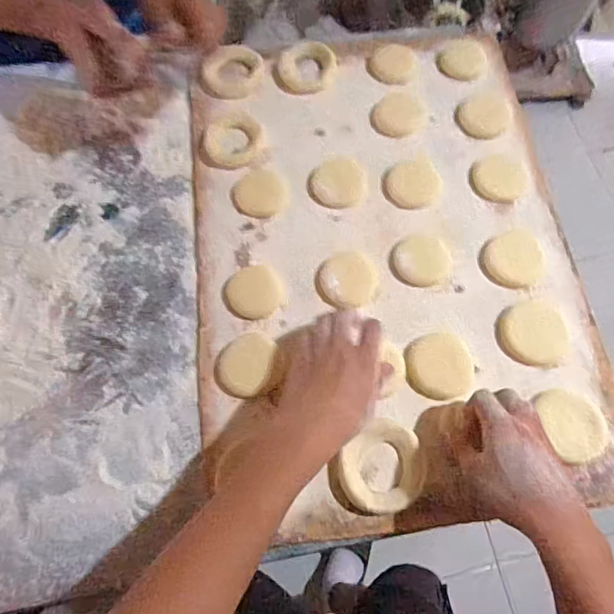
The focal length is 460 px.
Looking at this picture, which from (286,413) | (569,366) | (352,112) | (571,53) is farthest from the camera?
(571,53)

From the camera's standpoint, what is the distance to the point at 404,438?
1.413 feet

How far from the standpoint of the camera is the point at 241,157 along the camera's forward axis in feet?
1.817

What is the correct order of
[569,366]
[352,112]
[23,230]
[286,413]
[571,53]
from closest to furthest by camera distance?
1. [286,413]
2. [569,366]
3. [23,230]
4. [352,112]
5. [571,53]

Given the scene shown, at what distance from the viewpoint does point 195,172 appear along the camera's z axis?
555 mm

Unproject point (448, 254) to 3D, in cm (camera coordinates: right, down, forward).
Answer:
(15.8, -5.9, 50.9)

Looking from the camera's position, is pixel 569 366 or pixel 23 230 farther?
pixel 23 230

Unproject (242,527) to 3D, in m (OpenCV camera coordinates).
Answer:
(-0.050, 0.172, 0.355)

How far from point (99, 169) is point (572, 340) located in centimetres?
57.5

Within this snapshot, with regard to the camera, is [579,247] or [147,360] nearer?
[147,360]

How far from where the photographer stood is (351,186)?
54.0 cm

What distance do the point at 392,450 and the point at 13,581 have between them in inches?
14.18

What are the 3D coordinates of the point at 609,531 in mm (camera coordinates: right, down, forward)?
(842, 624, 1270)

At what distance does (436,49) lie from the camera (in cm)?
60.2

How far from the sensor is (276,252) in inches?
20.24

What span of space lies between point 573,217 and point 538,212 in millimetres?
1535

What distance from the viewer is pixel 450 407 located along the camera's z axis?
0.446 metres

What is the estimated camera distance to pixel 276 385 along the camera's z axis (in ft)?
1.488

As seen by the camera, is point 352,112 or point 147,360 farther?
point 352,112

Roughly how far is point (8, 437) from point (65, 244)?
0.213m

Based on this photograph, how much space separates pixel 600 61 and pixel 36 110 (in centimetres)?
217.4

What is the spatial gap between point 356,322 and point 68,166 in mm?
406

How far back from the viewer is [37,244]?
1.699ft
